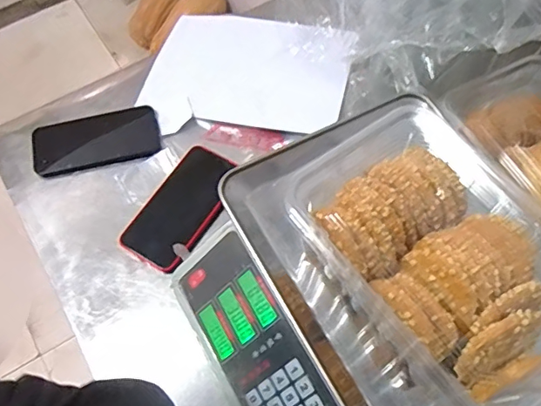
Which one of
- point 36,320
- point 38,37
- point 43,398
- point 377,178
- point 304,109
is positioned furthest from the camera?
point 38,37

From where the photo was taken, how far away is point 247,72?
0.73m

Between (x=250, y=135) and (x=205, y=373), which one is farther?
(x=250, y=135)

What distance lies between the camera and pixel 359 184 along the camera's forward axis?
0.41 meters

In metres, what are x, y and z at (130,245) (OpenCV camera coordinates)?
(-0.165, 0.051, 0.592)

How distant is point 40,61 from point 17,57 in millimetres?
72

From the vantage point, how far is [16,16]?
6.126ft

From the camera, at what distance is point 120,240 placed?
23.38 inches

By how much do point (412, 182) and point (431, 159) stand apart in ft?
0.09

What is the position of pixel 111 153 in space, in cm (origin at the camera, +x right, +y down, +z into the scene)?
(-20.4, -6.1, 65.5)

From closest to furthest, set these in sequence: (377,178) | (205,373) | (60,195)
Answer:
(377,178) → (205,373) → (60,195)

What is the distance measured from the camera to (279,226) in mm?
486

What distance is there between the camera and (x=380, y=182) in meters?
0.41

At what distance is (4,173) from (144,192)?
0.607ft

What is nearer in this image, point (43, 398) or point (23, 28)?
point (43, 398)

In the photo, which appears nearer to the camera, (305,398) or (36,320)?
(305,398)

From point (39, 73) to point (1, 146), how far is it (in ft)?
4.34

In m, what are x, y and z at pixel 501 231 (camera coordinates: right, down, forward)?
(0.179, 0.023, 0.391)

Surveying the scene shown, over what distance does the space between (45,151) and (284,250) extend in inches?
14.28

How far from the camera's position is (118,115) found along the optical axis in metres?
0.68

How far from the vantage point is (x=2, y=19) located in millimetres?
1853

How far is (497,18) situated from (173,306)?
0.44 metres

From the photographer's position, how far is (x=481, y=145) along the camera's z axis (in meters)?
0.59
